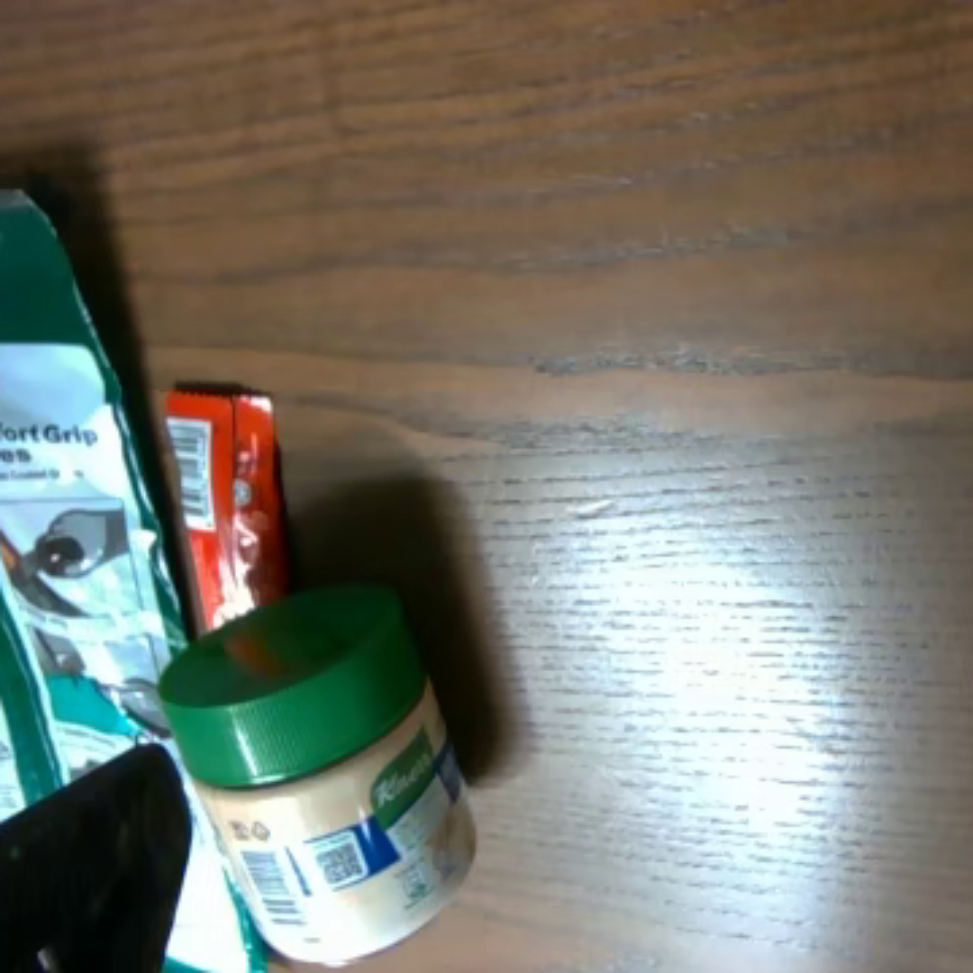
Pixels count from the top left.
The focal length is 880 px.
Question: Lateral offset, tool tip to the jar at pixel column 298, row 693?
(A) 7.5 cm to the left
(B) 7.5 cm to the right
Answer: A

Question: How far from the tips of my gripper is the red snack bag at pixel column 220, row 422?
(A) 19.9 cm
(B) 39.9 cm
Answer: A

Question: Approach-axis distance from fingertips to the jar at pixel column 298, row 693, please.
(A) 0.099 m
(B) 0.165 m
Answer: A

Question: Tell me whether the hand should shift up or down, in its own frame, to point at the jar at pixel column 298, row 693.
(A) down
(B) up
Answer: A

